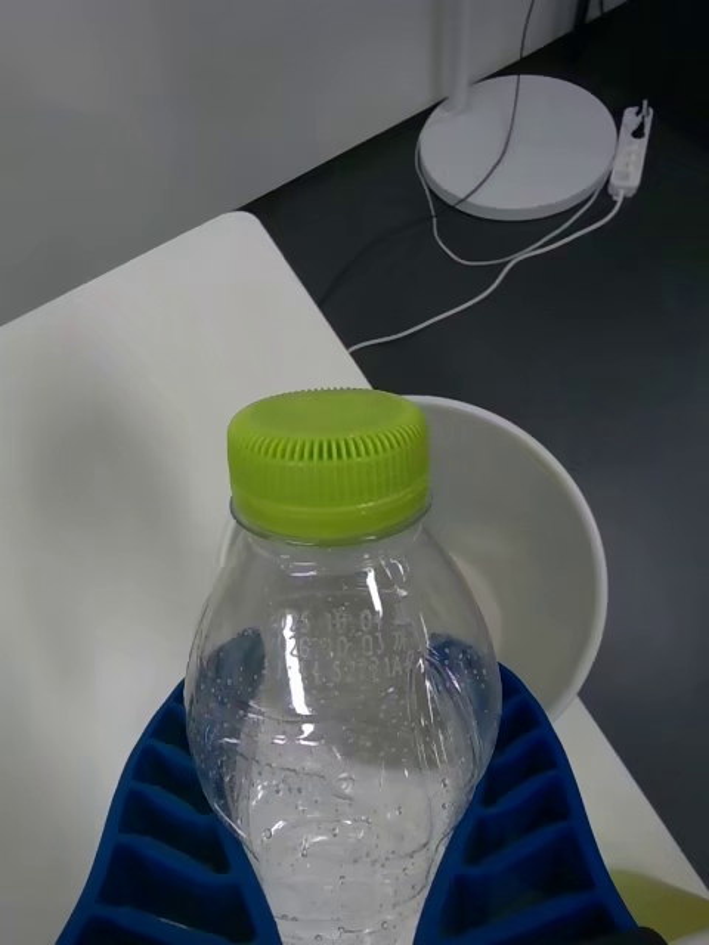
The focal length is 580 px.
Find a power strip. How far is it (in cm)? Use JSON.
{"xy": [634, 130], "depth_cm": 165.8}
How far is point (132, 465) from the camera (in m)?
0.623
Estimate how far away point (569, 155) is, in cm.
163.5
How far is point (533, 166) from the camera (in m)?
1.640
